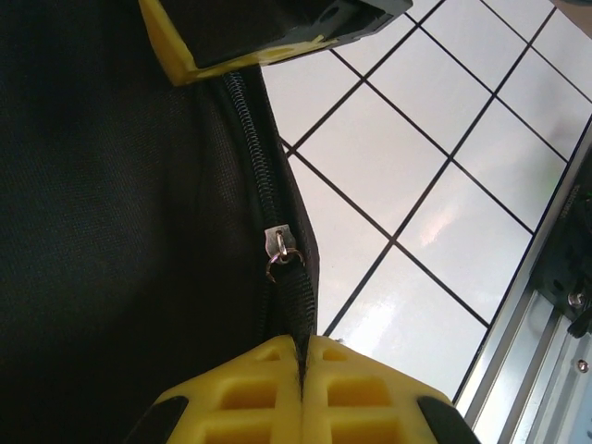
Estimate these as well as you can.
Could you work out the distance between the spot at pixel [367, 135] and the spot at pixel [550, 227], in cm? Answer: I'd say 18.8 centimetres.
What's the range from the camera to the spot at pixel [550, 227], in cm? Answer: Roughly 32.4 centimetres from the viewpoint.
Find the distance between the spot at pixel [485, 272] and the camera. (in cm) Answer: It's 28.9 centimetres away.
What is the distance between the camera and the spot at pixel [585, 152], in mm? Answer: Maybe 368 millimetres.
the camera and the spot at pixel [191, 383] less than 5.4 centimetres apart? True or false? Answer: False.
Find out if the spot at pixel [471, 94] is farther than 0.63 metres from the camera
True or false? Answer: False.
